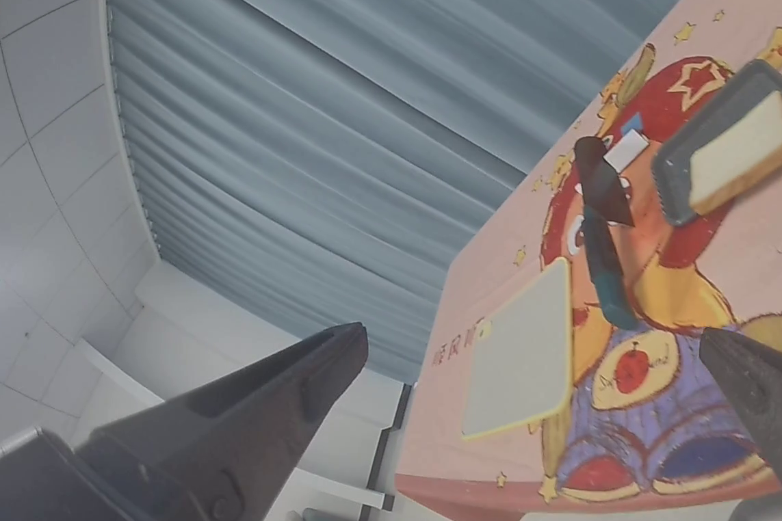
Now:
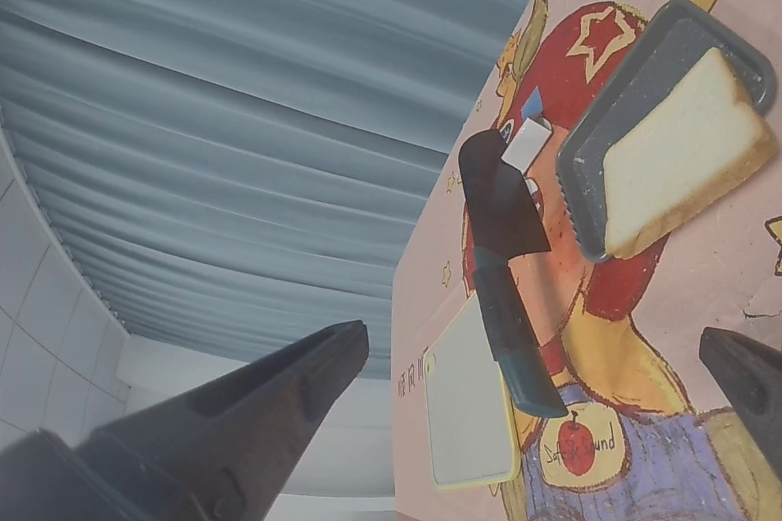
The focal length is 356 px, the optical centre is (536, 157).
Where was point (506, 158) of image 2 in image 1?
[607, 158]
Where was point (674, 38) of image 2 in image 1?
[752, 85]
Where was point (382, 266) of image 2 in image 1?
[424, 262]
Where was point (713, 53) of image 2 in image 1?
[775, 95]
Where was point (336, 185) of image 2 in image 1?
[411, 176]
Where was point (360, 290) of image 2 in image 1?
[394, 279]
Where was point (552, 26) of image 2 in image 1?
[657, 69]
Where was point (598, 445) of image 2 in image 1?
[653, 364]
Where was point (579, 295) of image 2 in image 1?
[655, 254]
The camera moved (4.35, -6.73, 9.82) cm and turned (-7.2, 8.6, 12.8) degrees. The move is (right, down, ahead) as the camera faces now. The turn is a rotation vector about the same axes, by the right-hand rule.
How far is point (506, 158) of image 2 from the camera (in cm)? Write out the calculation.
Match in image 1: (607, 158)
Lens distortion: small
With the camera's turn undone = (607, 158) rotated by (7.2, -8.6, -12.8) degrees = (547, 104)
Disparity in y = 104 - 158 = -54 px
Pixels from centre = 104 - 157 = -53 px
Depth = (focal length · move down - pixels from centre · move ahead) / disparity = (356 · (-6.73) - (-53) · 9.82) / (-54) = (-2395.88 - (-520.46)) / (-54) = -1875.42 / (-54) = 34.7 cm
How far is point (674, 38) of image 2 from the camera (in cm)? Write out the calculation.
Match in image 1: (752, 85)
Lens distortion: too large to triangulate
Depth by eye ≈ 20.9 cm
